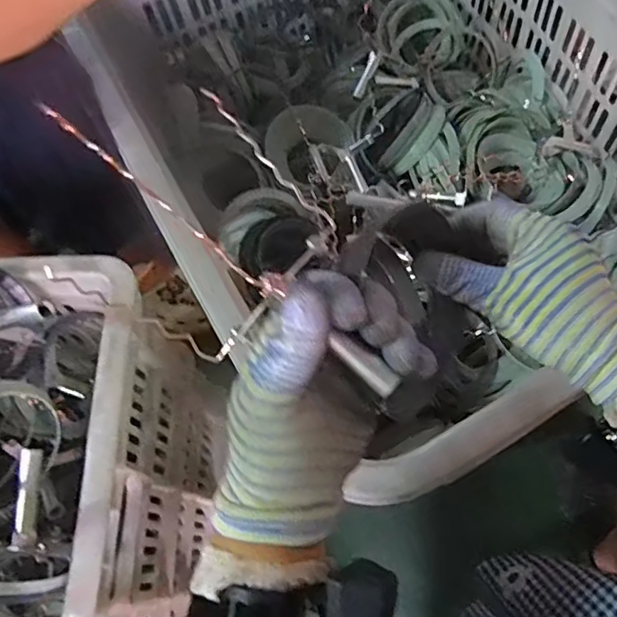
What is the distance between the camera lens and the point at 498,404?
43.1 centimetres

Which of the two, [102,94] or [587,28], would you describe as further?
[587,28]

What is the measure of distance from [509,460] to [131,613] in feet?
1.664

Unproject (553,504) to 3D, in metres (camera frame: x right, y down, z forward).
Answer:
(0.341, 0.272, 0.714)

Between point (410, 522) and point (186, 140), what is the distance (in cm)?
60.2

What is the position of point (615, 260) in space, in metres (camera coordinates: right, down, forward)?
(0.419, -0.064, 0.707)

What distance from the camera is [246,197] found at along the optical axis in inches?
28.99

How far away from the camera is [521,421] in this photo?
41.9 centimetres

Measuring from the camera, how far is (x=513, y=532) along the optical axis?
0.723 metres

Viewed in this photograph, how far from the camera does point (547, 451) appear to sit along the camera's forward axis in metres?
0.727

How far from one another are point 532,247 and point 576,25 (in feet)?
1.720

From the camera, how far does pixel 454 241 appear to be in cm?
34.8

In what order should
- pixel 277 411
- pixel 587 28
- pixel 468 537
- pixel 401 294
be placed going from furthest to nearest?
pixel 468 537 → pixel 587 28 → pixel 401 294 → pixel 277 411

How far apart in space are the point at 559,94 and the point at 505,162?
0.384 feet

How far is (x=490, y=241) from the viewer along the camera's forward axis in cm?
34.3

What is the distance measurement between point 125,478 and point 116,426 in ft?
0.159

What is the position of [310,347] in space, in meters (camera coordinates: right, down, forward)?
(0.003, 0.019, 0.257)

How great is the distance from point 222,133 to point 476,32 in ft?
1.392

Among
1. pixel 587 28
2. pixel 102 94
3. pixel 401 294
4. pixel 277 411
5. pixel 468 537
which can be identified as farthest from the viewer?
pixel 468 537

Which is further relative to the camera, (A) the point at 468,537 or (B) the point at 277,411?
(A) the point at 468,537

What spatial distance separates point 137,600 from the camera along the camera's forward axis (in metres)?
0.509

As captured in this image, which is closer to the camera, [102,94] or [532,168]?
[102,94]

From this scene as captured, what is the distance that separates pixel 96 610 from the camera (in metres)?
0.415
